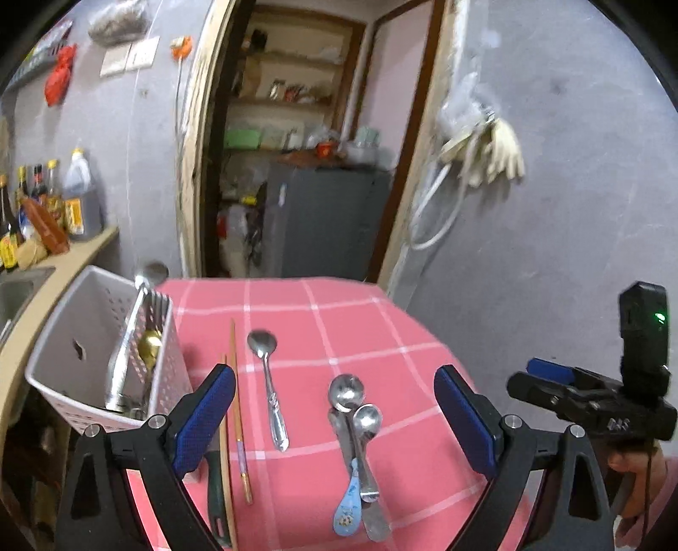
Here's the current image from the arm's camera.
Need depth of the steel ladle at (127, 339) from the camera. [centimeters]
14 cm
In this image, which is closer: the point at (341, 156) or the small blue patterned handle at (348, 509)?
the small blue patterned handle at (348, 509)
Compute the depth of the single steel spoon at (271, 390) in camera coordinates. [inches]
11 in
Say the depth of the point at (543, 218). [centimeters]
48 cm
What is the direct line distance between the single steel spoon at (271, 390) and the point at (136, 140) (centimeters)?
69 cm
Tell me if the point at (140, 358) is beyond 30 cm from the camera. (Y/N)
N
